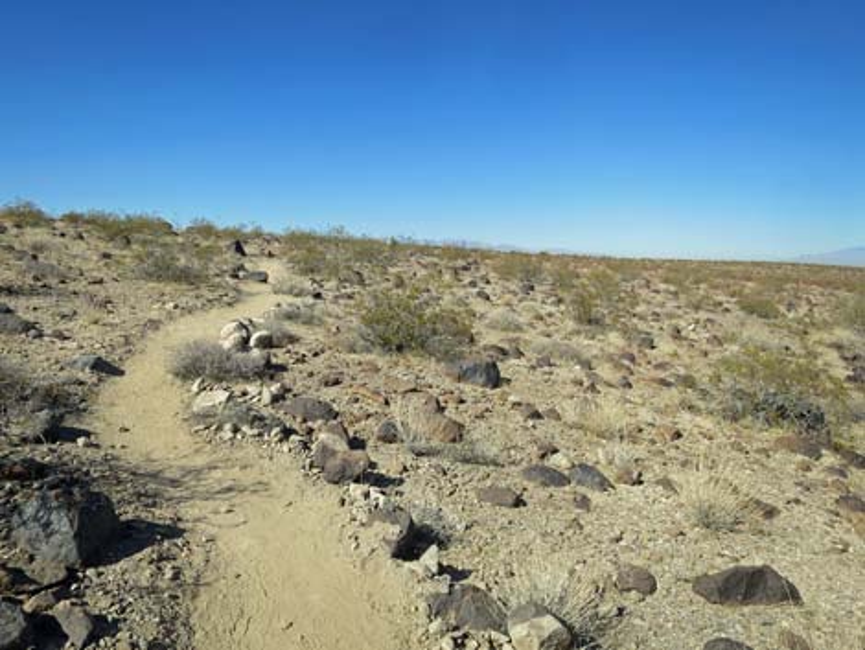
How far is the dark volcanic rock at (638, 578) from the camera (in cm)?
421.9
